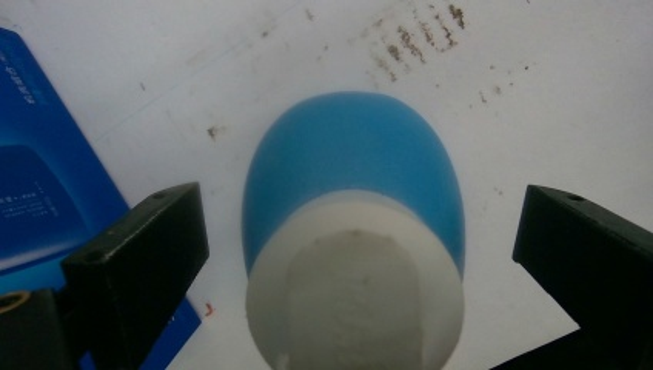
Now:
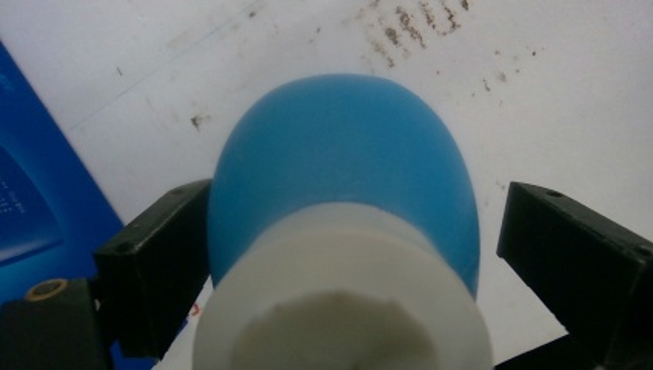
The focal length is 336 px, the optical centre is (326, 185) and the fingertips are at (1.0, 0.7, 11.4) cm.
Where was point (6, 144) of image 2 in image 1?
[42, 153]
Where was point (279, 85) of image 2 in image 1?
[296, 102]
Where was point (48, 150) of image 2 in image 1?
[77, 159]
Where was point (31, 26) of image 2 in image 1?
[63, 47]
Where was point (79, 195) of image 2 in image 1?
[103, 200]
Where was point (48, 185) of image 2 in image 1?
[77, 191]
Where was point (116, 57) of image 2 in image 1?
[139, 74]
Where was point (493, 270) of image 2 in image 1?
[496, 271]
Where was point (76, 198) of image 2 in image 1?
[101, 203]
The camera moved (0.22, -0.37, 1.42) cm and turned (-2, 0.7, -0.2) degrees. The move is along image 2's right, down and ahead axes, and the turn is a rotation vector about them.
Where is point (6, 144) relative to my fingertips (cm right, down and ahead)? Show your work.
Same point in image 1: (42, 153)
Lens distortion: small
Without the rotation = (42, 153) rotated by (2, -0.7, 0.2) degrees = (34, 140)
Shift in x = 34 - 6 = 28 px
Pixels from centre = 34 - 326 = -292 px
Depth = (focal length * move right - pixels from centre * move ahead) / shift = (336 * 0.22 - (-292) * 1.42) / 28 = (73.92 - (-414.64)) / 28 = 488.56 / 28 = 17.4 cm
Right of the camera: about -16.8 cm
Down from the camera: about -2.2 cm
Offset = (right, down, depth) - fingertips = (-16.8, -2.2, 17.4) - (1.0, 0.7, 11.4) = (-17.8, -2.9, 6.0) cm
If I closed now, would that point be between the fingertips? no
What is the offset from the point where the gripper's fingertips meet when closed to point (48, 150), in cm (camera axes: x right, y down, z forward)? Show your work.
Same point in image 1: (77, 159)
Lens distortion: small
Without the rotation = (77, 159) rotated by (2, -0.7, 0.2) degrees = (70, 146)
Shift in x = 70 - 48 = 22 px
Pixels from centre = 70 - 326 = -256 px
Depth = (focal length * move right - pixels from centre * move ahead) / shift = (336 * 0.22 - (-256) * 1.42) / 22 = (73.92 - (-363.52)) / 22 = 437.44 / 22 = 19.9 cm
Right of the camera: about -16.7 cm
Down from the camera: about -2.1 cm
Offset = (right, down, depth) - fingertips = (-16.7, -2.1, 19.9) - (1.0, 0.7, 11.4) = (-17.7, -2.8, 8.5) cm
If I closed now, would that point be between the fingertips? no
